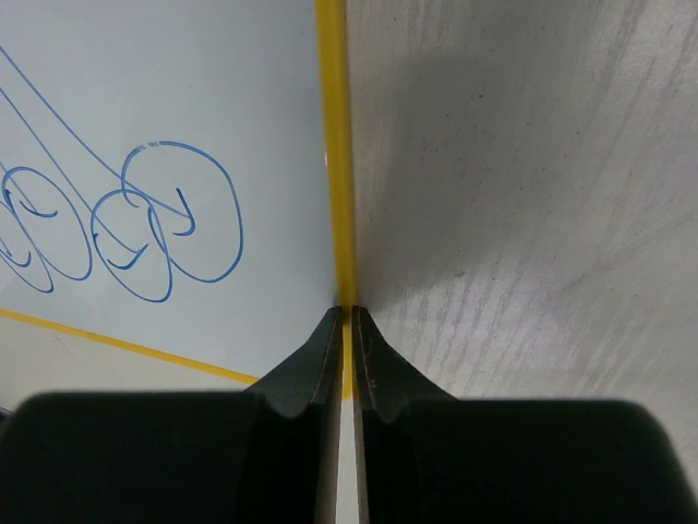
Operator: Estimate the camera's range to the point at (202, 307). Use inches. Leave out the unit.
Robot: 7.0
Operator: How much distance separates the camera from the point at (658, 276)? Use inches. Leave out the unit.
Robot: 4.3
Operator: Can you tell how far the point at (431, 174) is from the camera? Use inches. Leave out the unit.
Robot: 4.5
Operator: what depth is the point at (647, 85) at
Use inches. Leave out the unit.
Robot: 3.5
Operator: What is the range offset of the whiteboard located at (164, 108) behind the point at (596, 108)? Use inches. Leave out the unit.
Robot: 1.4
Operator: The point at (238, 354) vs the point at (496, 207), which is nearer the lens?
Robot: point at (496, 207)
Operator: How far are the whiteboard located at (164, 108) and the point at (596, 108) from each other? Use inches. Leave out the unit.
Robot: 4.6
